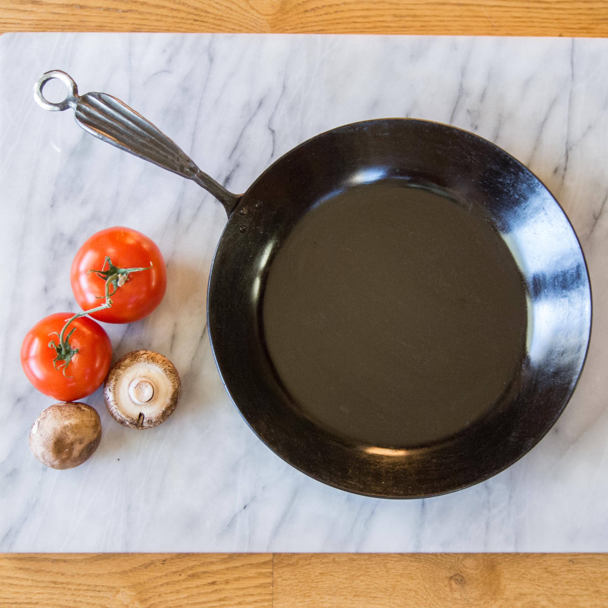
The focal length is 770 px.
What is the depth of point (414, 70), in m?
0.62
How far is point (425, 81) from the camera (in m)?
0.62
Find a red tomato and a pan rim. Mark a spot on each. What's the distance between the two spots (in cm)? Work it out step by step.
Red tomato: at (121, 258), depth ≈ 55.0 cm
Pan rim: at (495, 470), depth ≈ 55.3 cm
Offset in the image plane ≈ 30.6 cm
Depth offset = 55.3 - 55.0 = 0.3 cm
Straight-line distance = √(offset in the image plane² + depth offset²) = √(30.6² + 0.3²) = 30.6 cm
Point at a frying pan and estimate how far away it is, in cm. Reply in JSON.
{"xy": [387, 300], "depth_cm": 59.8}
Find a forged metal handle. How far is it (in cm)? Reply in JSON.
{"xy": [129, 133], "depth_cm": 55.3}
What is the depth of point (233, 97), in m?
0.62
